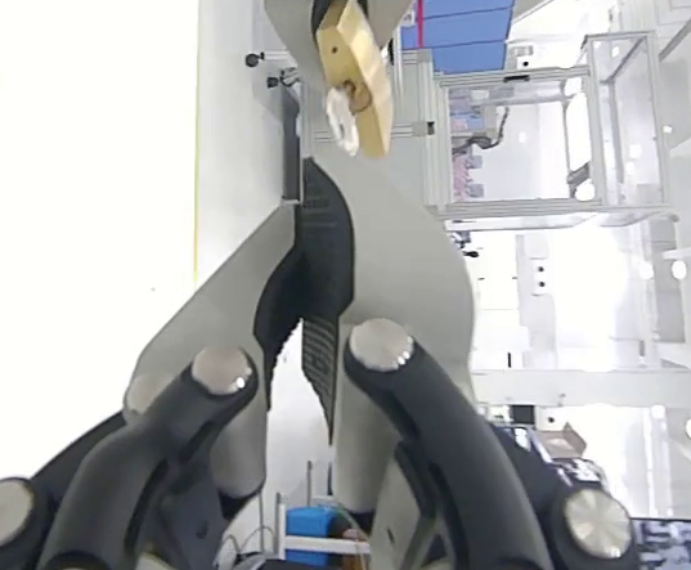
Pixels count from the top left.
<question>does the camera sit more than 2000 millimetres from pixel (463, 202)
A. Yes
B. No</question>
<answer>A. Yes</answer>
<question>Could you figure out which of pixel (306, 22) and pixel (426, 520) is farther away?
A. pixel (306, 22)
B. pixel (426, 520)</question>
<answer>A. pixel (306, 22)</answer>
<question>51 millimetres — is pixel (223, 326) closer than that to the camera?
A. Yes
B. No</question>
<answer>B. No</answer>
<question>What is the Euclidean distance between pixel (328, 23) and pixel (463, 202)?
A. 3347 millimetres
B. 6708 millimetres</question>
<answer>A. 3347 millimetres</answer>
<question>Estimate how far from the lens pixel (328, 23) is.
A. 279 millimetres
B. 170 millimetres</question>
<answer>B. 170 millimetres</answer>
